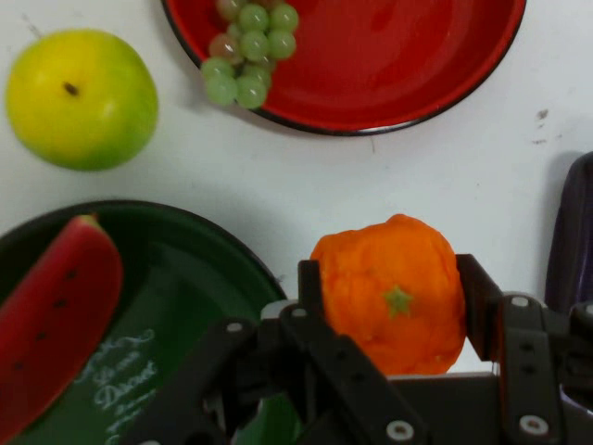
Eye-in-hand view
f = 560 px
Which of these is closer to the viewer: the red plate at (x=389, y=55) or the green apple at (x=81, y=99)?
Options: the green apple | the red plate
the green apple
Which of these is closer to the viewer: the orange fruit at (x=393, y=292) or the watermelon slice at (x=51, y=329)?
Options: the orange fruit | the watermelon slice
the orange fruit
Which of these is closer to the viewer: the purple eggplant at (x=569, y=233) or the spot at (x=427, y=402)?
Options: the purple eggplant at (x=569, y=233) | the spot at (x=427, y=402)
the spot at (x=427, y=402)
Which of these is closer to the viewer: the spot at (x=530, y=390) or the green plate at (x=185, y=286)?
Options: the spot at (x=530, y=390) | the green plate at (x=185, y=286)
the spot at (x=530, y=390)
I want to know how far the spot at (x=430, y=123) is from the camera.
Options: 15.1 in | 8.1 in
15.1 in
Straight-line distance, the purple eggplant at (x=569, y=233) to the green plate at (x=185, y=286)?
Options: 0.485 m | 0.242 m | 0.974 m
0.242 m
